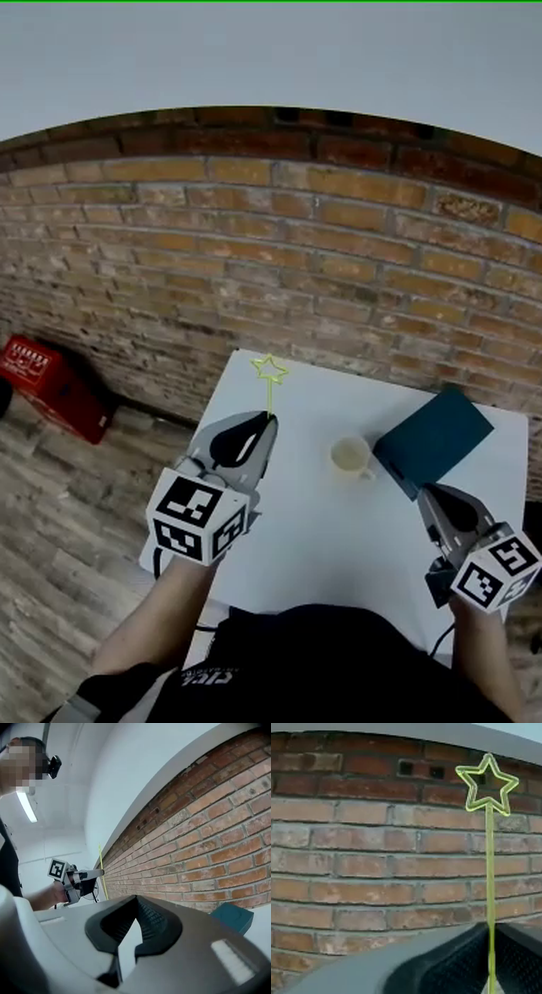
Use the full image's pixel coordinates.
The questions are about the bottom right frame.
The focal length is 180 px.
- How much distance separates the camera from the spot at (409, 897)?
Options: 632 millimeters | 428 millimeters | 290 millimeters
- 428 millimeters
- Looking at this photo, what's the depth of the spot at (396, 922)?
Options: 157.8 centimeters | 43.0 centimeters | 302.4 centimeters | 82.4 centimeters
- 43.0 centimeters
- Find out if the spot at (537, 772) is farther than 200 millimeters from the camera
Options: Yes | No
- Yes
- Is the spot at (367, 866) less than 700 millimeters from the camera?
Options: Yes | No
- Yes
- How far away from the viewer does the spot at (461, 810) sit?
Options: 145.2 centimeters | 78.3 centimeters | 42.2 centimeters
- 42.2 centimeters
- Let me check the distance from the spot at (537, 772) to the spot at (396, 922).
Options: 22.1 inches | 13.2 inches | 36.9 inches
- 22.1 inches
